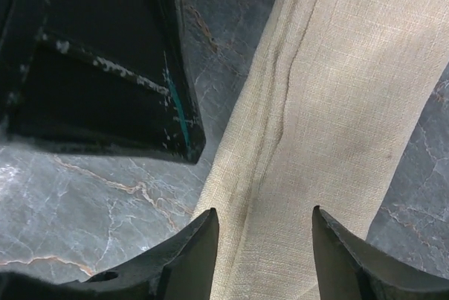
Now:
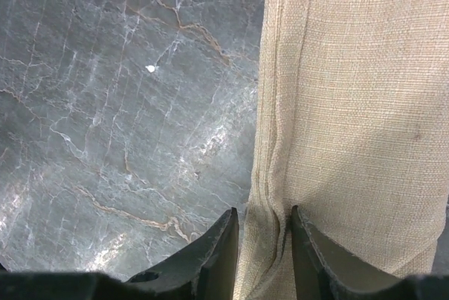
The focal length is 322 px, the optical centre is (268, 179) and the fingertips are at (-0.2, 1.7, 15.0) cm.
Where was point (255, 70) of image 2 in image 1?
[240, 64]
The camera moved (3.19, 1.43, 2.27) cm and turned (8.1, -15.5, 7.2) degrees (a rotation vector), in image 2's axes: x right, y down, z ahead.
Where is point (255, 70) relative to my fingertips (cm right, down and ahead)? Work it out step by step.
In image 1: (240, 64)
Lens distortion: small
Without the rotation = (240, 64) rotated by (-8.1, 15.5, -7.2) degrees = (316, 111)
Disparity in x = 316 - 255 = 61 px
Pixels from centre = 316 - 268 = 48 px
Depth = (focal length * move right - pixels from centre * move ahead) / disparity = (322 * 3.19 - 48 * 2.27) / 61 = (1027.18 - 108.96) / 61 = 918.22 / 61 = 15.1 cm
Right of the camera = (x - centre x) * depth / focal length = (255 - 268) * 15.1 / 322 = -0.6 cm
Down from the camera = (y - centre y) * depth / focal length = (70 - 179) * 15.1 / 322 = -5.1 cm
From the fingertips = (right, down, depth) - fingertips = (-0.6, -5.1, 15.1) - (-0.2, 1.7, 15.0) = (-0.4, -6.8, 0.1) cm
Is that point where the fingertips would close? no
